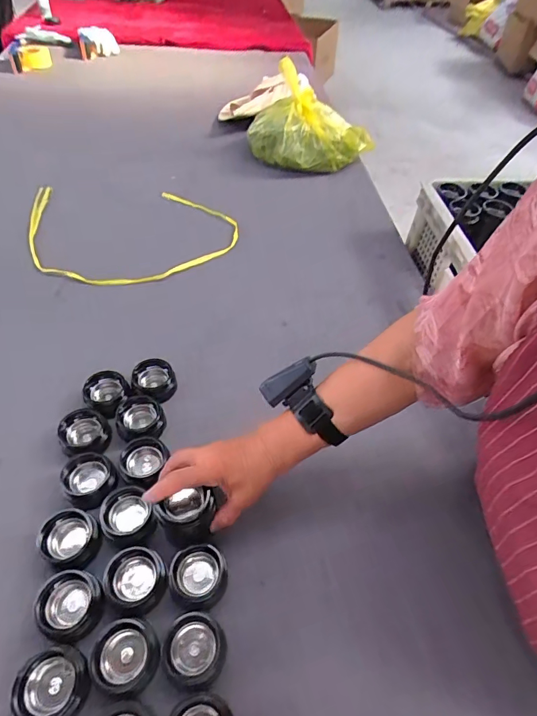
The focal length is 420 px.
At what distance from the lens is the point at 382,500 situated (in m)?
0.593

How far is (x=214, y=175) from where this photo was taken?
114.5 cm

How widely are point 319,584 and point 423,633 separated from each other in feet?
0.437

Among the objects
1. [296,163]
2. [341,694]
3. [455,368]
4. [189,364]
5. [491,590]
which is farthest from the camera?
[296,163]

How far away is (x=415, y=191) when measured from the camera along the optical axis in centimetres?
255.1

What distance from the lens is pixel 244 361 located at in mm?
760

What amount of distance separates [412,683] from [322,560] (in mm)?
155

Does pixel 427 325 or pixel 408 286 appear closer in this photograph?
pixel 427 325

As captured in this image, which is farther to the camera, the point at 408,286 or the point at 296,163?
the point at 296,163

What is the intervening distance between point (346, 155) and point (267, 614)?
1.035m

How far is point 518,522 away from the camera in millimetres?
275

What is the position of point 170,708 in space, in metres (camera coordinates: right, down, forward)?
(-0.098, 0.350, 0.422)

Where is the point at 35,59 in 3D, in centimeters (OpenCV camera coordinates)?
(-83.9, -107.4, 152.4)

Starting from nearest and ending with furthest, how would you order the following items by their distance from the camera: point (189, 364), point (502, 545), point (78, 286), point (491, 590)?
point (502, 545), point (491, 590), point (189, 364), point (78, 286)

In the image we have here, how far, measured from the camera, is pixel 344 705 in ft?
1.471

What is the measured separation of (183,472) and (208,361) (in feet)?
1.014

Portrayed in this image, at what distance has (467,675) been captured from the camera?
1.566 ft

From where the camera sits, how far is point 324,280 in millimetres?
882

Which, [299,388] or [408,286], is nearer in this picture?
[299,388]

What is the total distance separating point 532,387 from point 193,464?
347 millimetres

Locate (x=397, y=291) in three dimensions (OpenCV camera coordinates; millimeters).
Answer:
(260, -133, 849)

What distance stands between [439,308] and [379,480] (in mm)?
309

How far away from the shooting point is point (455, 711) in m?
0.452
